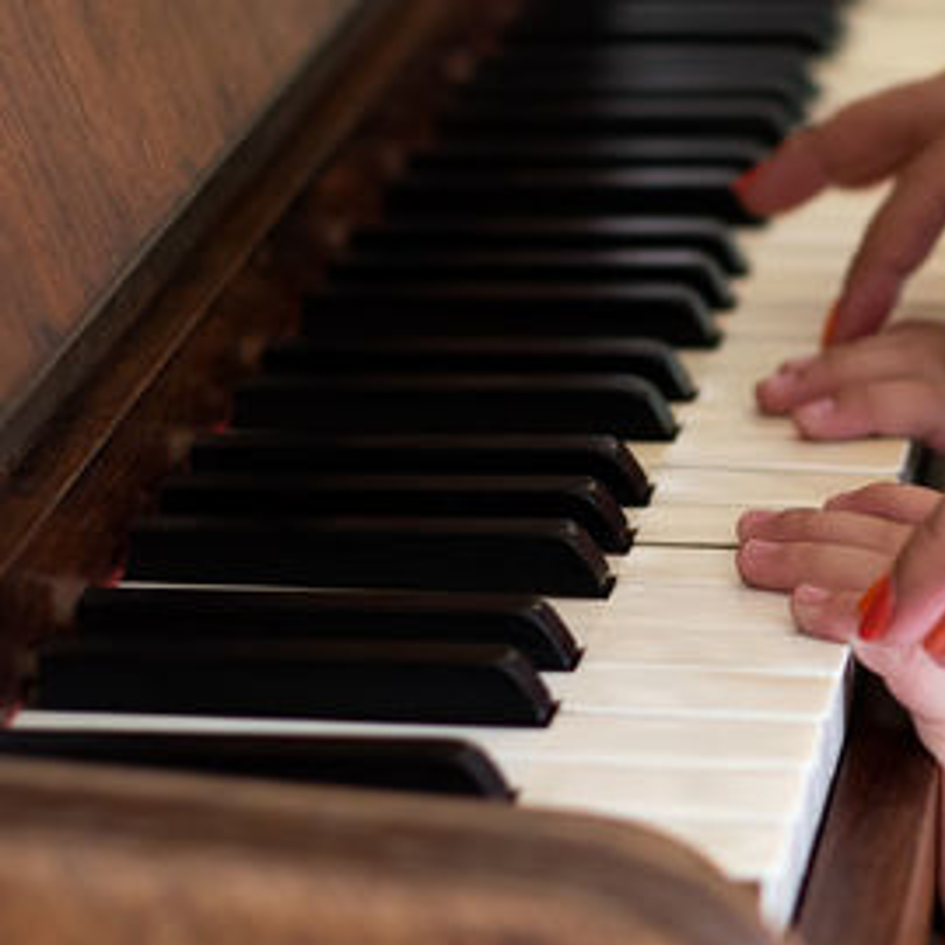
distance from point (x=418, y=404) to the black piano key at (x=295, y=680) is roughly 0.124 m
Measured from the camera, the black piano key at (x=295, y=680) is 0.554 m away.
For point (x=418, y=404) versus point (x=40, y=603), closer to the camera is point (x=40, y=603).
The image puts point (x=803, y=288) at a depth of 0.757 m.
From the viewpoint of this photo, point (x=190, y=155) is 0.654 m away.
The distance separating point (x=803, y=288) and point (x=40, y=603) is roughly 0.237 m.
